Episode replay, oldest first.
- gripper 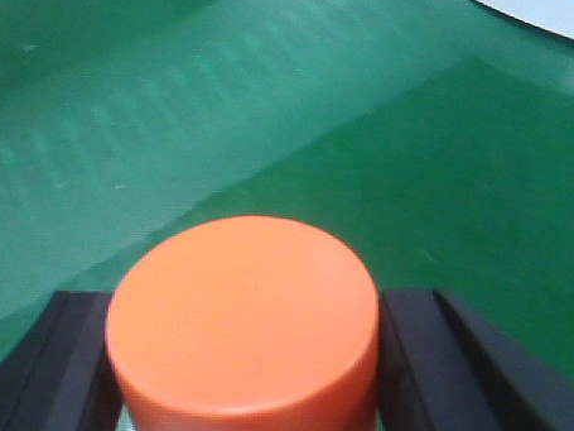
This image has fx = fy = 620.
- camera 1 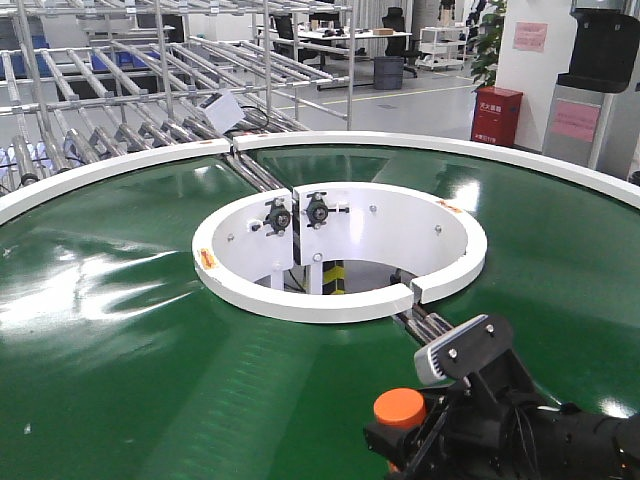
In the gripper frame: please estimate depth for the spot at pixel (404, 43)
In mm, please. around 428 millimetres
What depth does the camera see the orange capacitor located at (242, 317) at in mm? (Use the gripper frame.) around 97 millimetres
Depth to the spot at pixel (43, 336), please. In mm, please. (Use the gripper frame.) around 100 millimetres
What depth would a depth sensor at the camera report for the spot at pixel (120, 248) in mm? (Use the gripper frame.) around 326 millimetres
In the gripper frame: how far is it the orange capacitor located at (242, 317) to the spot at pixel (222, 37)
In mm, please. around 361 millimetres
